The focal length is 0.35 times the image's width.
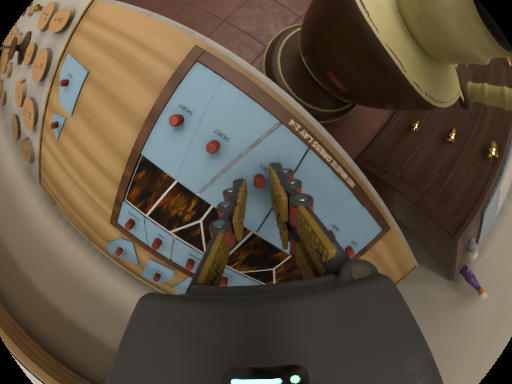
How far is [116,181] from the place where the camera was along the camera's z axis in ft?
0.716

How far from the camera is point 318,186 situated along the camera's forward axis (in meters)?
0.210

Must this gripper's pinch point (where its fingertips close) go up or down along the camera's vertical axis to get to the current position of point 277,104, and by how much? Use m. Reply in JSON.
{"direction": "up", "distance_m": 0.091}

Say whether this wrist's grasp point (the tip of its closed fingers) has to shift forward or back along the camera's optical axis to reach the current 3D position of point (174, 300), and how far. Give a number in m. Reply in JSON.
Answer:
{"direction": "back", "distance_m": 0.125}

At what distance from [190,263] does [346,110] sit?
841 millimetres

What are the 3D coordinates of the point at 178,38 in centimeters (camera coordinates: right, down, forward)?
(-9.3, -18.5, 14.2)

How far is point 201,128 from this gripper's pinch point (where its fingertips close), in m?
0.094

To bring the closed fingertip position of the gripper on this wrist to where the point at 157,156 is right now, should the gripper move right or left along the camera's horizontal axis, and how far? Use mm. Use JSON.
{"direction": "left", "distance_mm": 122}

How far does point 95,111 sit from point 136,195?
152mm

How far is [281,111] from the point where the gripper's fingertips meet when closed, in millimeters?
88

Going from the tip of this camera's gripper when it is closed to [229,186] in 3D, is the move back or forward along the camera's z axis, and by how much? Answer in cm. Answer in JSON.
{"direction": "forward", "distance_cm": 3.9}

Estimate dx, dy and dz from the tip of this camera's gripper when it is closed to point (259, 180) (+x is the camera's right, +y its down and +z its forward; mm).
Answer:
(1, -13, 19)

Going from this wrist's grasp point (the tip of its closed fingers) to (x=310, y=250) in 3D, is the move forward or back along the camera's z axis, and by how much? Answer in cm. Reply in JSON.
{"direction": "back", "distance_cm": 8.8}

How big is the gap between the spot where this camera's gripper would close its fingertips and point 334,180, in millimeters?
103

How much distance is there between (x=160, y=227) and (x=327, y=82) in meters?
0.486

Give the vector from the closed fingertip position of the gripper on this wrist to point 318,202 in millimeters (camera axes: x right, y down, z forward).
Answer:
(78, 13, 50)

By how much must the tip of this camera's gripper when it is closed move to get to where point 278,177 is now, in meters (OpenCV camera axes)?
(0.015, -0.012, -0.031)

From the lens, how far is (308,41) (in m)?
0.287

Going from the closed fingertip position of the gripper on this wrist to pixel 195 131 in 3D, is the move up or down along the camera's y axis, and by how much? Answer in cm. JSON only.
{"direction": "up", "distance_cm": 6.7}

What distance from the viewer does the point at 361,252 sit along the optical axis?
0.858 ft
